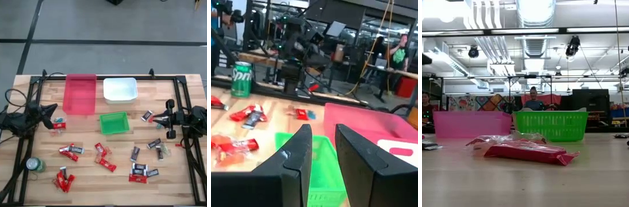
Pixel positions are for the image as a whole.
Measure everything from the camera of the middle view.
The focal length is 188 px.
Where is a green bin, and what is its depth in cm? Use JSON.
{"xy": [325, 164], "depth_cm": 36.9}
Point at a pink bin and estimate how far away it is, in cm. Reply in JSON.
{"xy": [368, 123], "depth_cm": 62.6}
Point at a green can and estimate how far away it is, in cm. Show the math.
Pixel: (241, 79)
Edges: (240, 97), (243, 61)
Apparent span = sqrt((243 - 240)^2 + (97 - 61)^2) = 36 px
Real span ≈ 12.5 cm
Depth = focal length * real span / apparent span = 188 * 12.5 / 36 = 65.3 cm
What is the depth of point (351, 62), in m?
4.119
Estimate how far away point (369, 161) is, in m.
0.065
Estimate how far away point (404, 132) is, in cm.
56.6
